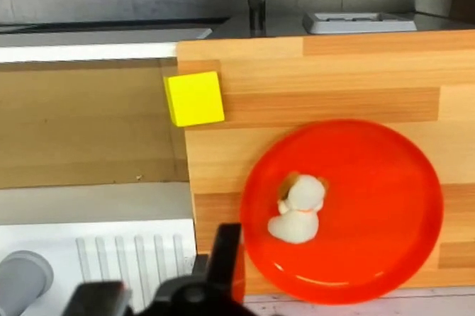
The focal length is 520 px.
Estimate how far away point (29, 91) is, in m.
0.53
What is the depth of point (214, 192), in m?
0.48
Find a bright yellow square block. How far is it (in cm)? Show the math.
Pixel: (197, 99)
Endpoints: (168, 103), (221, 95)
Size in pixels = √((221 - 168)² + (103 - 95)²) = 54 px
True size ≈ 4.3 cm
Distance = focal length · true size / size in pixels = 520 · 4.3 / 54 = 41.4 cm
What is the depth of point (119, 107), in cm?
54.2
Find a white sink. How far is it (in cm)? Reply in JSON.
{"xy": [14, 54], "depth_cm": 45.1}
